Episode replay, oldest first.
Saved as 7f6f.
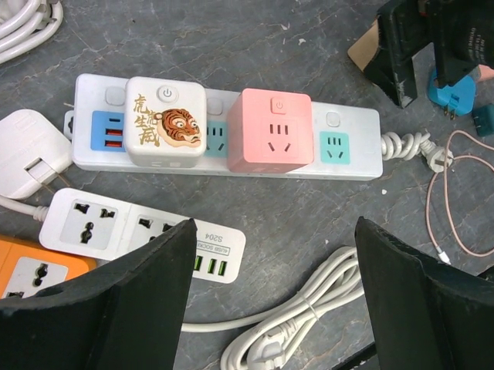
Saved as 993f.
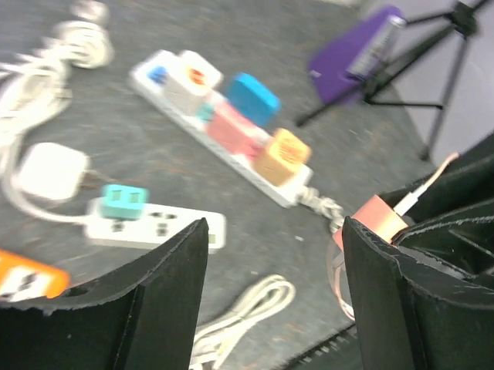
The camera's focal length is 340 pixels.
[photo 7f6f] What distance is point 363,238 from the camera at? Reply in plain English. Estimated at 5.2 inches.
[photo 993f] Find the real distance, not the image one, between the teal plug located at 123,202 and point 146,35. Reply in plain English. Around 12.8 inches, point to point.
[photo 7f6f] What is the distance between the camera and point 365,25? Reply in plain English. Close to 16.3 inches.
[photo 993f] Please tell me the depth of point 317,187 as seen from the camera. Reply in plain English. 23.0 inches or so.
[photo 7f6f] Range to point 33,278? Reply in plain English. Point 33,278 sits about 10.3 inches away.
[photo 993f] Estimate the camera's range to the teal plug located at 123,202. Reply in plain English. Roughly 14.3 inches from the viewpoint.
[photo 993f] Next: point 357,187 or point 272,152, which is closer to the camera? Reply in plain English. Point 272,152 is in front.
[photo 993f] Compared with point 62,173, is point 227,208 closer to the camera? No
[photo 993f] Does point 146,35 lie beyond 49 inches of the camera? No
